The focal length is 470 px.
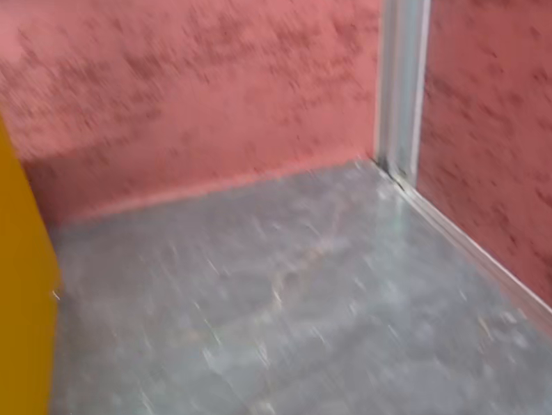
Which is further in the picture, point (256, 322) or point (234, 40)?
point (234, 40)

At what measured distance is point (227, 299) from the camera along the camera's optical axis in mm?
330

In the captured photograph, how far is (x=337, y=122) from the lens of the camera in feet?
1.67

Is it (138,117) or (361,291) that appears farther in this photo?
(138,117)

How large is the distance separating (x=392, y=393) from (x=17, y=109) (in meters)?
0.37

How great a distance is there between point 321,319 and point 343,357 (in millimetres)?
34

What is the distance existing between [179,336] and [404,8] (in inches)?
13.70

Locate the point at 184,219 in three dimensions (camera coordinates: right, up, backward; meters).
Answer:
(-0.083, -0.011, -0.423)

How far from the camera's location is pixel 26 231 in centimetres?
30.5

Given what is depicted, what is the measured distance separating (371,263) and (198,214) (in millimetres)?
167

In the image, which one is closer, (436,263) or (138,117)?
(436,263)

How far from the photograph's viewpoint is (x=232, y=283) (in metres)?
0.35

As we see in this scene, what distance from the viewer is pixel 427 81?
18.60 inches

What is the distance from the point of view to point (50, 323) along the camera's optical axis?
30.8cm

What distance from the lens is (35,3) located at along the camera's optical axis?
38.5 cm

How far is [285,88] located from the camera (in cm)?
47.7

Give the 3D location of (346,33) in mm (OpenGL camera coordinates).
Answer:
(68, 158, -473)

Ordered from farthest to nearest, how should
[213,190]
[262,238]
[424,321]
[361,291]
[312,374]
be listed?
[213,190] > [262,238] > [361,291] > [424,321] > [312,374]

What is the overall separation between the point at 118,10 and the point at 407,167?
1.048ft

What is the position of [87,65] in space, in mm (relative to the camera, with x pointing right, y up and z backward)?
(-165, 114, -415)

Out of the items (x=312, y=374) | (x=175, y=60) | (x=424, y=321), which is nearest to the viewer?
(x=312, y=374)

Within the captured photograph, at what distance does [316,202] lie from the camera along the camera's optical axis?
42.9cm

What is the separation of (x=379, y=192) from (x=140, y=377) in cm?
25.9
